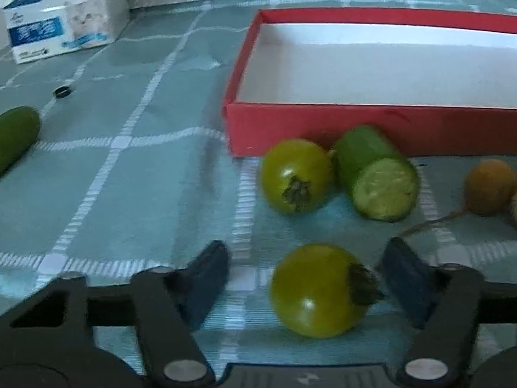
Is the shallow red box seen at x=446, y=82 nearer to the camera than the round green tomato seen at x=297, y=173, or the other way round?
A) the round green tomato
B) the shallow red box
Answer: A
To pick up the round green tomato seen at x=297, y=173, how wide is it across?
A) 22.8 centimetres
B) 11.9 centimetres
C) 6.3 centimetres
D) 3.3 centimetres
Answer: D
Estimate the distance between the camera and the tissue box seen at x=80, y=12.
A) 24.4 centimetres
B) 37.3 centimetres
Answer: B
